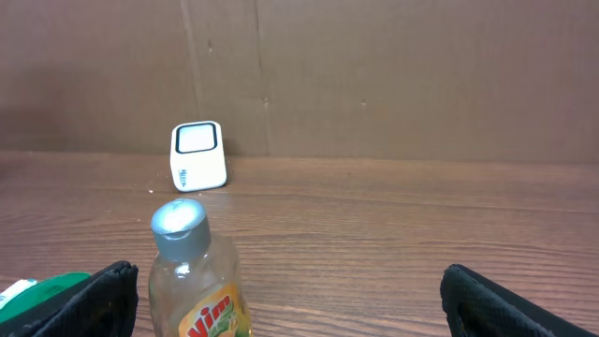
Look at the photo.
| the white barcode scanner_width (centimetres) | 8.6 |
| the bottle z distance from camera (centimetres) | 17.8 |
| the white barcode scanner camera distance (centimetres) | 51.1 |
